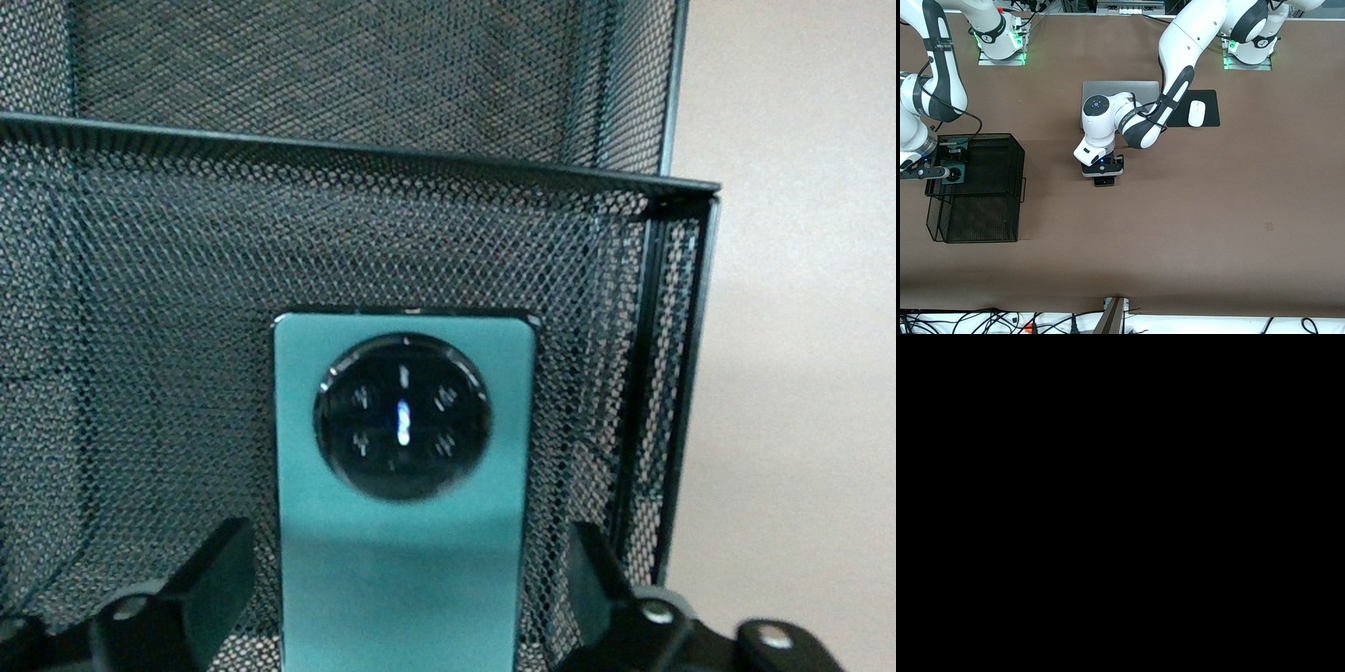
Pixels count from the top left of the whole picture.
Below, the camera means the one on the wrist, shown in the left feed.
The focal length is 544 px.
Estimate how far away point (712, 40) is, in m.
0.27
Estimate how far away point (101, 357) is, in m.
0.27
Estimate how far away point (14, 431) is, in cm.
23.4
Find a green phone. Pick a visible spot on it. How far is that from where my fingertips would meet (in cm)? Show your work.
Where the fingertips would meet: at (415, 535), depth ≈ 16.4 cm
Green phone: at (406, 562), depth ≈ 15.3 cm
Forward = object depth - fingertip depth = 15.3 - 16.4 = -1.1 cm
Right of the fingertips ≈ -0.2 cm
Down from the fingertips ≈ 0.4 cm
Straight-line distance = √(forward² + right² + down²) = √((-1.1)² + (-0.2)² + 0.4²) = 1.2 cm
